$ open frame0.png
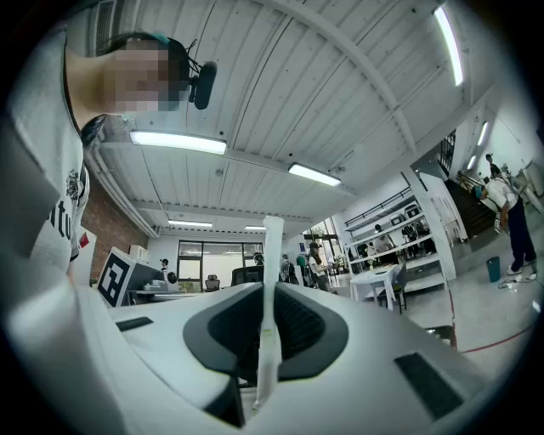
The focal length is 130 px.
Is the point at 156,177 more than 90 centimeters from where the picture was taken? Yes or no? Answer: Yes
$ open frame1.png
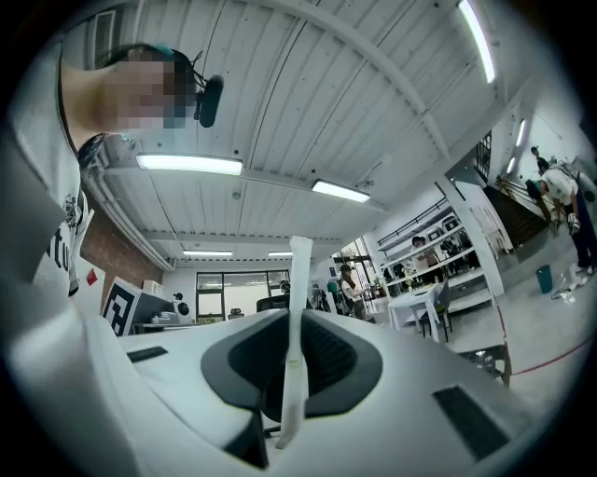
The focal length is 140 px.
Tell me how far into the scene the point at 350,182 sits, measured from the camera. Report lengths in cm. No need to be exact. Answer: Roughly 222 centimeters
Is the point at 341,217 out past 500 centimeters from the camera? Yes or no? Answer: No
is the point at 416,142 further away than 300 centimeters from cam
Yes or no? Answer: No
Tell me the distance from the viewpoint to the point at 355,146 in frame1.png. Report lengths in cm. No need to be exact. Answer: Roughly 160 centimeters
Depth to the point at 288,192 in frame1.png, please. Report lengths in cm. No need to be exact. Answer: Roughly 217 centimeters
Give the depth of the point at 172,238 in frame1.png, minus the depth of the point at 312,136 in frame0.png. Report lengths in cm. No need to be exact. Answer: 74 centimeters
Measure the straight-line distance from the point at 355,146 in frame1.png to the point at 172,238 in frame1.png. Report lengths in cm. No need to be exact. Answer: Roughly 366 centimeters
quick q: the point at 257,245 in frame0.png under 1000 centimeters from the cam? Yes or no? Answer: Yes
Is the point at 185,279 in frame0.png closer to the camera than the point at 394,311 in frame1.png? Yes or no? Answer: No
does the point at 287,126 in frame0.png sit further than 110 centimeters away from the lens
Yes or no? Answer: Yes
